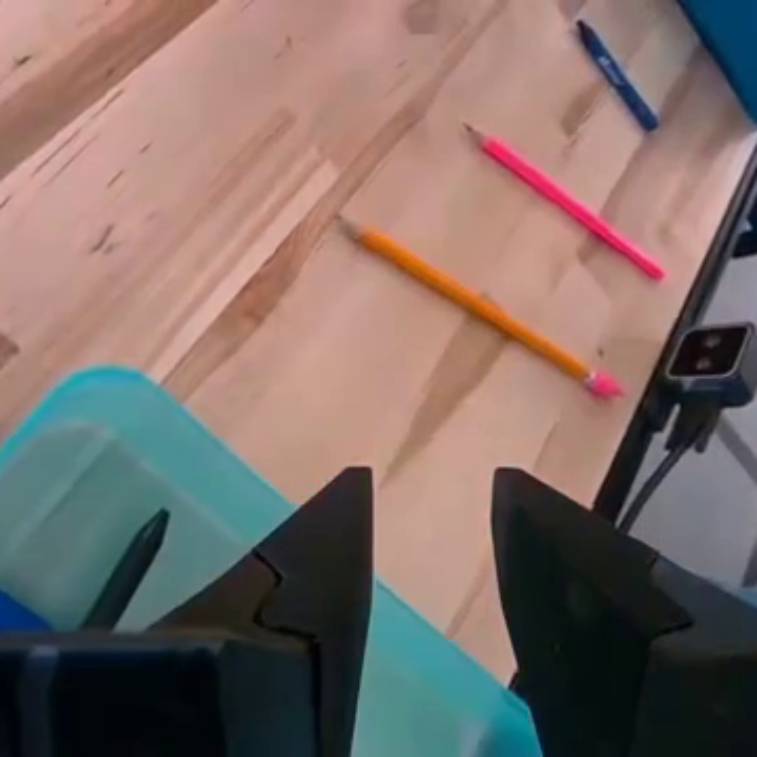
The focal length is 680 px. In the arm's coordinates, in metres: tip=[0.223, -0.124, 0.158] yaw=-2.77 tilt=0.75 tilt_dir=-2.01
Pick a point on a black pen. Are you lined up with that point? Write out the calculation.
Black pen: pixel (139, 554)
Where the gripper would land if lowered vertically: (146, 491)
Gap right in the image: about -0.001 m
Gap up in the image: about -0.023 m
Image right, in the arm's axes = (cos(yaw), sin(yaw)) = (cos(-2.77), sin(-2.77)) = (-0.932, -0.363)
Image up, in the arm's axes = (-sin(yaw), cos(yaw)) = (0.363, -0.932)
Move = gap right * image right + gap up * image up = -0.001 * (-0.932, -0.363) + (-0.023) * (0.363, -0.932) = (-0.007, 0.022) m
Goal = tip + move = (0.223, -0.124) + (-0.007, 0.022) = (0.216, -0.102) m
Distance to move = sqrt((-0.007)^2 + 0.022^2) = 0.023 m
Lined up (within 0.02 m)? 0.023 >= 0.02, so no
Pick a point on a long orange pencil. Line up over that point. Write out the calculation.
Long orange pencil: pixel (373, 240)
Where the gripper would land if lowered vertically: (146, 491)
Gap right in the image: about 0.098 m
Gap up in the image: about 0.116 m
Image right, in the arm's axes = (cos(yaw), sin(yaw)) = (cos(-2.77), sin(-2.77)) = (-0.932, -0.363)
Image up, in the arm's axes = (-sin(yaw), cos(yaw)) = (0.363, -0.932)
Move = gap right * image right + gap up * image up = 0.098 * (-0.932, -0.363) + 0.116 * (0.363, -0.932) = (-0.049, -0.144) m
Goal = tip + move = (0.223, -0.124) + (-0.049, -0.144) = (0.174, -0.268) m
Distance to move = sqrt((-0.049)^2 + (-0.144)^2) = 0.152 m
Lined up to begin with (within 0.02 m)? 0.152 >= 0.02, so no
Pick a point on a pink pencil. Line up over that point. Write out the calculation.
Pink pencil: pixel (490, 146)
Where the gripper would land if lowered vertically: (146, 491)
Gap right in the image: about 0.174 m
Gap up in the image: about 0.185 m
Image right, in the arm's axes = (cos(yaw), sin(yaw)) = (cos(-2.77), sin(-2.77)) = (-0.932, -0.363)
Image up, in the arm's axes = (-sin(yaw), cos(yaw)) = (0.363, -0.932)
Move = gap right * image right + gap up * image up = 0.174 * (-0.932, -0.363) + 0.185 * (0.363, -0.932) = (-0.095, -0.236) m
Goal = tip + move = (0.223, -0.124) + (-0.095, -0.236) = (0.128, -0.360) m
Distance to move = sqrt((-0.095)^2 + (-0.236)^2) = 0.254 m
Lined up to begin with (within 0.02 m)? 0.254 >= 0.02, so no
